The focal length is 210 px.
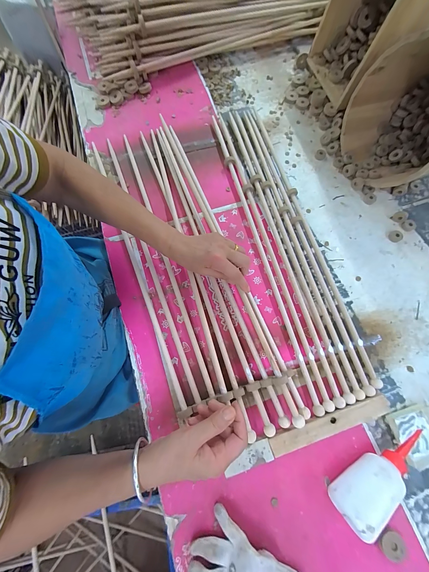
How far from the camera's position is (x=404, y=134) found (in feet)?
1.600

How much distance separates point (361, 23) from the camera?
49.4cm

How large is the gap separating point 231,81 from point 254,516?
3.192 feet

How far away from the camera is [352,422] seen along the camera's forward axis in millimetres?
342

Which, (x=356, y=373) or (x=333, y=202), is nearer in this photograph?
(x=356, y=373)

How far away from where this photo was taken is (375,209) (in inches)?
18.85

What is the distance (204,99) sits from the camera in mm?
570

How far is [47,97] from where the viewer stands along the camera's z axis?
0.810 meters

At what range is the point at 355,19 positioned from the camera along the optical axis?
49.0 cm

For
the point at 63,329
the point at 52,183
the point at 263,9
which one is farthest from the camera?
the point at 263,9

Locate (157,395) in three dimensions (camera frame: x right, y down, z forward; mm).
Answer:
(-100, 193, 367)

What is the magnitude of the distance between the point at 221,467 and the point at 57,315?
263 millimetres

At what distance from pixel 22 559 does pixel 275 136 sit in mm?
1375

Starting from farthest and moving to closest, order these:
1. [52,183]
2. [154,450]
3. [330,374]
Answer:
1. [330,374]
2. [52,183]
3. [154,450]

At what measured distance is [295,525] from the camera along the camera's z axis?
0.316 m

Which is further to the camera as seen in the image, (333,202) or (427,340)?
(333,202)

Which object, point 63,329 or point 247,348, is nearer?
point 63,329

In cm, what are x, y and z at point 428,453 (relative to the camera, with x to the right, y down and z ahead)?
(34.9, 27.3, 33.9)

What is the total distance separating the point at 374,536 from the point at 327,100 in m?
0.840

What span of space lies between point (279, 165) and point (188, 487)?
2.203 ft

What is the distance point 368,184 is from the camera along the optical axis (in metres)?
0.478

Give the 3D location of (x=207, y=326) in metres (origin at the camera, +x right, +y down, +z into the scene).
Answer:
(-0.013, 0.077, 0.397)

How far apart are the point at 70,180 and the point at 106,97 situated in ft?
1.386
